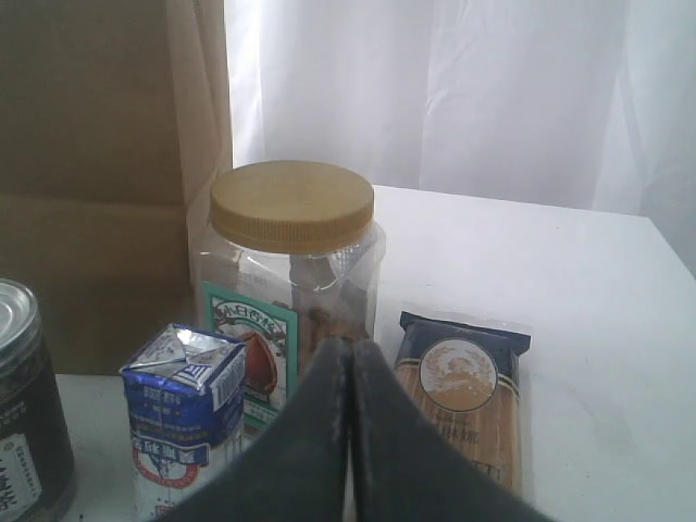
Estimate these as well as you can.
Should the jaws be shifted right to match up with the long spaghetti packet? Return a boolean.
Answer: true
closest to fingertips? the brown paper bag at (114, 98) / the jar at (288, 255)
Answer: the jar
Determine the axial distance between the fingertips and the long spaghetti packet. (in centimeters)
Answer: 21.6 centimeters
